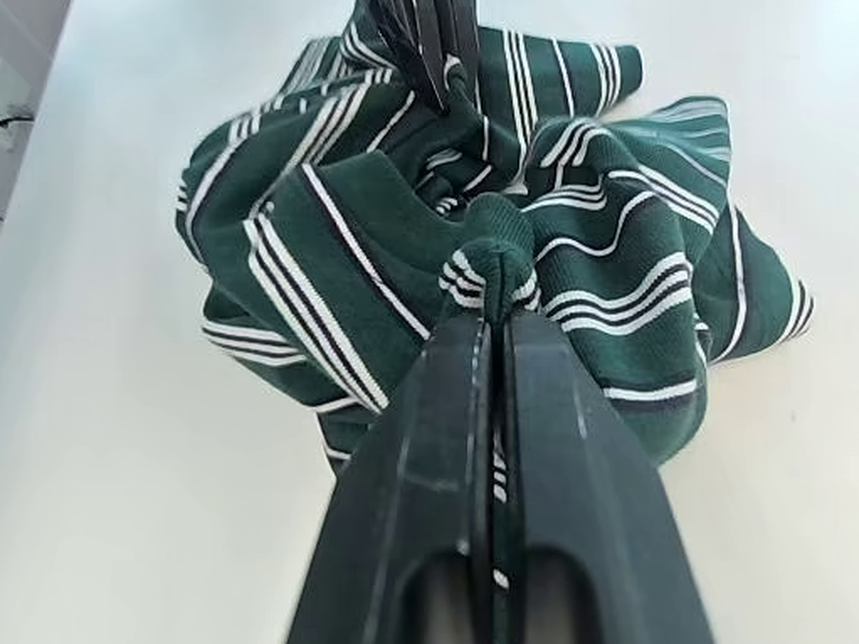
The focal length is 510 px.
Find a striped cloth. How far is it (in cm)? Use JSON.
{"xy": [352, 217], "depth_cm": 12.7}
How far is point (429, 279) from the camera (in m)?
0.121
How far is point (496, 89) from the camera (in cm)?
19.7
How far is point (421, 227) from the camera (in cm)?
12.6
